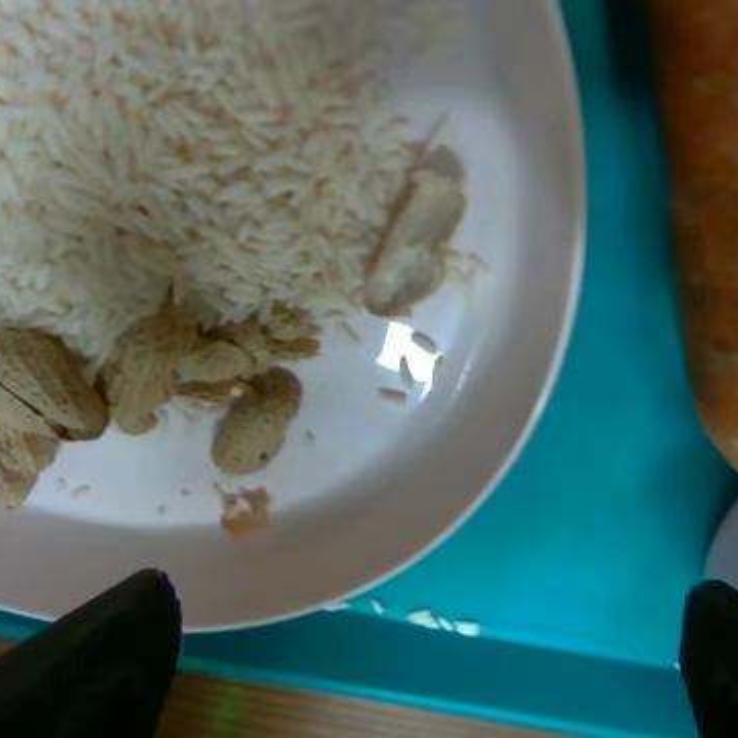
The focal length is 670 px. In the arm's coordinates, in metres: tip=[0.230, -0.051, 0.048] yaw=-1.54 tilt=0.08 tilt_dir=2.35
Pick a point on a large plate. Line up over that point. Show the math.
Large plate: pixel (378, 484)
Where the gripper would land: (442, 424)
Offset right in the image ≈ -0.015 m
Offset up in the image ≈ -0.019 m
Image right, in the arm's axes = (cos(yaw), sin(yaw)) = (cos(-1.54), sin(-1.54)) = (0.031, -1.000)
Image up, in the arm's axes = (-sin(yaw), cos(yaw)) = (1.000, 0.031)
Move = offset right × image right + offset up × image up = -0.015 × (0.031, -1.000) + (-0.019) × (1.000, 0.031) = (-0.019, 0.014) m
New position = tip + move = (0.230, -0.051) + (-0.019, 0.014) = (0.211, -0.037) m
Length of the move = √((-0.019)² + 0.014²) = 0.024 m
Already lined up (within 0.02 m)? 0.024 ≥ 0.02, so no
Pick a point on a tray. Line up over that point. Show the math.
Tray: pixel (568, 566)
Where the gripper would land: (442, 424)
Offset right in the image ≈ 0.032 m
Offset up in the image ≈ -0.048 m
Image right, in the arm's axes = (cos(yaw), sin(yaw)) = (cos(-1.54), sin(-1.54)) = (0.031, -1.000)
Image up, in the arm's axes = (-sin(yaw), cos(yaw)) = (1.000, 0.031)
Move = offset right × image right + offset up × image up = 0.032 × (0.031, -1.000) + (-0.048) × (1.000, 0.031) = (-0.047, -0.033) m
New position = tip + move = (0.230, -0.051) + (-0.047, -0.033) = (0.183, -0.084) m
Length of the move = √((-0.047)² + (-0.033)²) = 0.057 m
Already lined up (within 0.02 m)? 0.057 ≥ 0.02, so no
